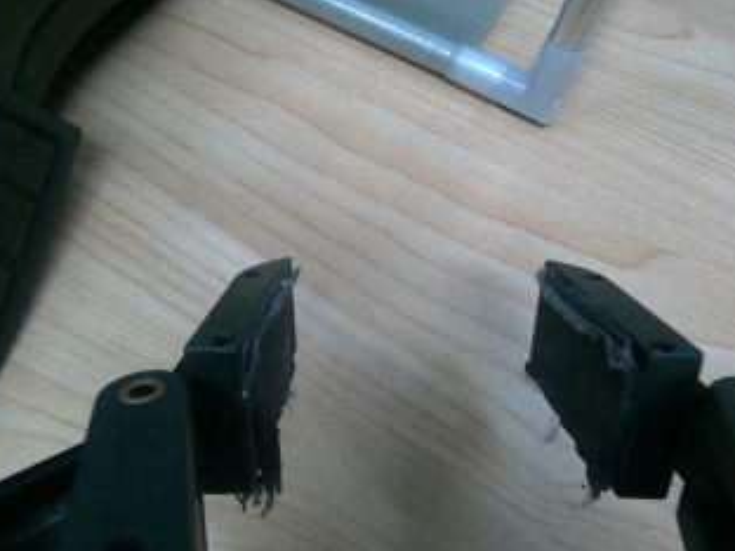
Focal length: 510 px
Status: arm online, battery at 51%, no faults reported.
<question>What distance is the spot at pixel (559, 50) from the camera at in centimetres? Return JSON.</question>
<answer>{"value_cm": 13.9}</answer>
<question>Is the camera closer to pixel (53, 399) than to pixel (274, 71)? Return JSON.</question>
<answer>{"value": true}</answer>
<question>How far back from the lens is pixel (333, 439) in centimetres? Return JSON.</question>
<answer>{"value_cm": 11.8}</answer>
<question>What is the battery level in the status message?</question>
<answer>51%</answer>
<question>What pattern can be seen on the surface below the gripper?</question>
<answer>It has a light wood grain pattern with wavy lines.</answer>
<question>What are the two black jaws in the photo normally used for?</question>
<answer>They are used to grip and hold objects.</answer>
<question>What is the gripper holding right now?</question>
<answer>Nothing</answer>
